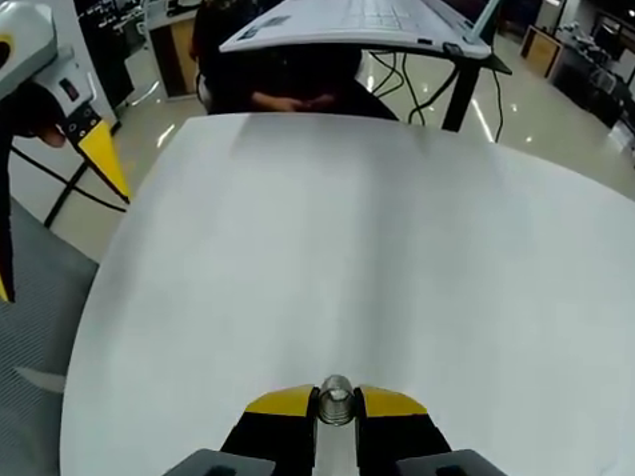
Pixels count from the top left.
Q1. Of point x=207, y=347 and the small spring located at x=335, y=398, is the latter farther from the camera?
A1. No

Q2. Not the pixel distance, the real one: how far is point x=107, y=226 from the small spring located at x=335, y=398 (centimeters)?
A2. 171.8 centimeters

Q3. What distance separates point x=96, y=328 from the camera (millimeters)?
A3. 203 millimeters

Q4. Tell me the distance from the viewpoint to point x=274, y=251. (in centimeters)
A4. 24.5 centimeters

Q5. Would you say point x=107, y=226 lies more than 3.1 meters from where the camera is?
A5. No

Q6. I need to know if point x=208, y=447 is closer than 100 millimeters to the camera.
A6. No

